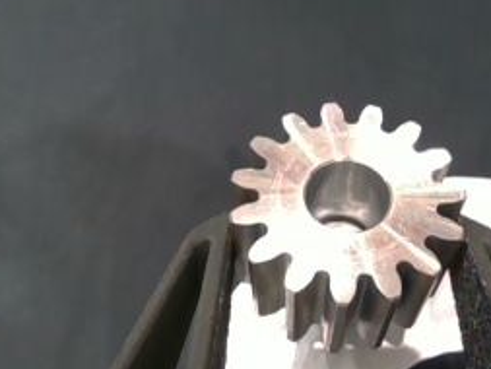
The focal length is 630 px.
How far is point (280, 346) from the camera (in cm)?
15.3
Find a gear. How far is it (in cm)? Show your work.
Pixel: (350, 234)
Edges: (243, 258), (459, 190)
Span in pixels = sqrt((459 - 243)^2 + (258 - 190)^2) = 226 px
Real span: about 3.9 cm
Depth = focal length * real span / span in pixels = 630 * 3.9 / 226 = 10.9 cm
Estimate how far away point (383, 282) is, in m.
0.105
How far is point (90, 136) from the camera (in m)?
0.175
